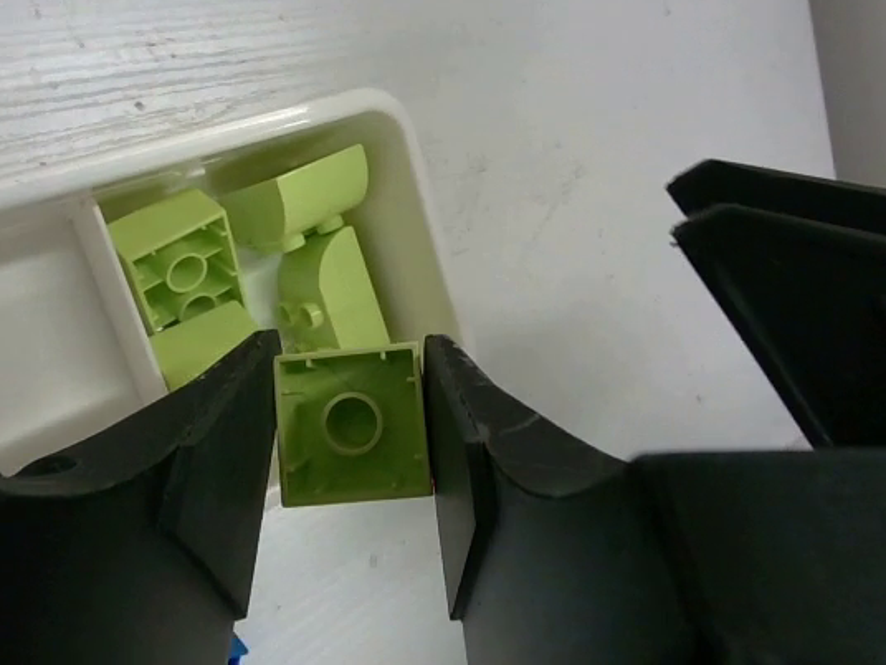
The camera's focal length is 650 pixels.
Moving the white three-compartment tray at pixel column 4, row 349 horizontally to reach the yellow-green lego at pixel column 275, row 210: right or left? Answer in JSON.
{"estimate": "right"}
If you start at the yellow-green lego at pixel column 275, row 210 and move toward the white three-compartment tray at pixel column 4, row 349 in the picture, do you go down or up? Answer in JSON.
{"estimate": "down"}
